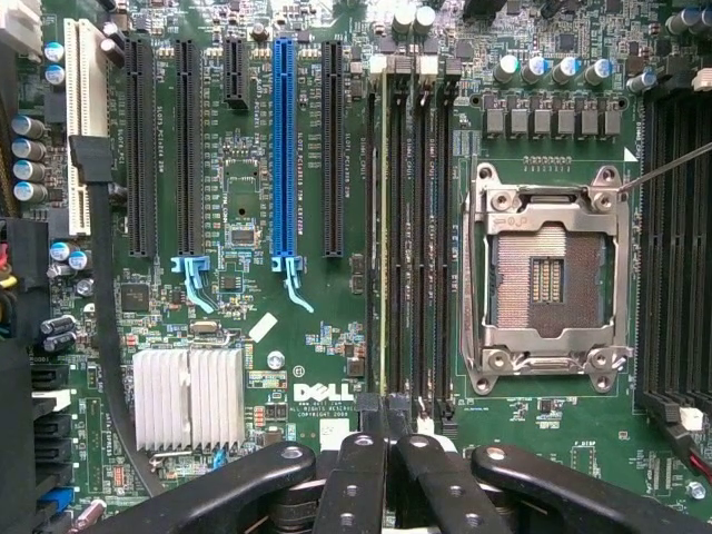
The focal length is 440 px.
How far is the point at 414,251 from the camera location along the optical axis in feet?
0.630

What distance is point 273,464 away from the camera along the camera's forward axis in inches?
3.72

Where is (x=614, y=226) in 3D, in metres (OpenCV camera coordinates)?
(0.115, -0.020, 0.192)

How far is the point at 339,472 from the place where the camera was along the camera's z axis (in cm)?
9.3

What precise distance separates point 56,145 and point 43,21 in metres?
0.052

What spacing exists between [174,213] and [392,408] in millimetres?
125

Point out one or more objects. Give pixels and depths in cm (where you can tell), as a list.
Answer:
- processor socket (545, 279): 19.5 cm
- ram (386, 234)

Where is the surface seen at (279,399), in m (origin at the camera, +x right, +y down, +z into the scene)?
(-0.034, 0.057, 0.196)

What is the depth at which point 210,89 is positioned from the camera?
0.620ft

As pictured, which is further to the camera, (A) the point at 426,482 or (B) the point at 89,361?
(B) the point at 89,361

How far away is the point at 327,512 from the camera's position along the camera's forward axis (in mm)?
77

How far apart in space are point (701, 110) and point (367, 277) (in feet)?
0.545

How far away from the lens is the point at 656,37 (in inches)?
7.66

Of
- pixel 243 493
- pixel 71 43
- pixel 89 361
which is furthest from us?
pixel 89 361

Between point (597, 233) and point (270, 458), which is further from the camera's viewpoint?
point (597, 233)

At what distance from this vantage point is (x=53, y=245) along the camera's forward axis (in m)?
0.182

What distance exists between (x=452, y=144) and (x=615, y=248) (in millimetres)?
86

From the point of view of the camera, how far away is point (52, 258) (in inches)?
7.29
